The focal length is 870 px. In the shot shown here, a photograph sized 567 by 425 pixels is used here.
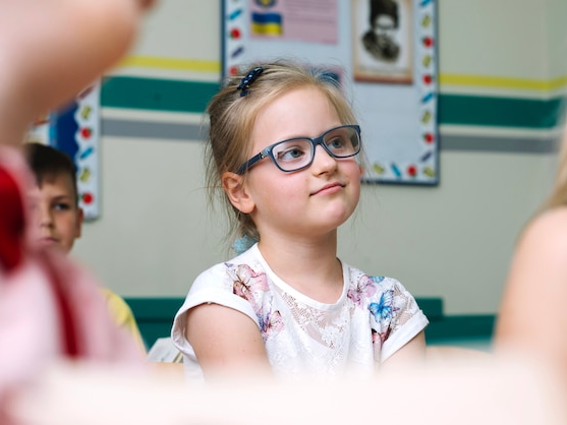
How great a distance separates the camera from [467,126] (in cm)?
354

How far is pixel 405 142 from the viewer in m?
3.39

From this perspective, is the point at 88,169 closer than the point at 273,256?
No

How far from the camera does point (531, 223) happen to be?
777 mm

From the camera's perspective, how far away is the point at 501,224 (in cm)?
358

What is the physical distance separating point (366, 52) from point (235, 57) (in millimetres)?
550

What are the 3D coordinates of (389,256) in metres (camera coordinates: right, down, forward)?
(0.41, 0.17, 3.36)

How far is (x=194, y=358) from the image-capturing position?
165 cm

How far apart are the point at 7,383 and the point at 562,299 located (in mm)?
522

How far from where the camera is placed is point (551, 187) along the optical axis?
0.92m

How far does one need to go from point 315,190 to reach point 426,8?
2029mm

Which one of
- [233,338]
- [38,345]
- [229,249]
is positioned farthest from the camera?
[229,249]

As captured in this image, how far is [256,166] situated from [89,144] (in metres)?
1.30

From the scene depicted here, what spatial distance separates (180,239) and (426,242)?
1.01 m

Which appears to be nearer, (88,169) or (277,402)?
(277,402)

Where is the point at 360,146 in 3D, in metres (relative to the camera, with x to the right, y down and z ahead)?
(0.16, -0.13, 1.78)

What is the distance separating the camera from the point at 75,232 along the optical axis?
2.36 metres

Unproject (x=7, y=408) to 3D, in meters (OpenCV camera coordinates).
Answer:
(-0.10, 0.07, 0.31)

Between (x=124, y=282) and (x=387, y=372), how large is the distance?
2705mm

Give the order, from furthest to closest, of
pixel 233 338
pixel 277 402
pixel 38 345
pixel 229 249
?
pixel 229 249 > pixel 233 338 > pixel 38 345 > pixel 277 402

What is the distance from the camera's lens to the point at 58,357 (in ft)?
1.18

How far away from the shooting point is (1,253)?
36 centimetres

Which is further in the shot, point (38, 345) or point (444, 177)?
point (444, 177)
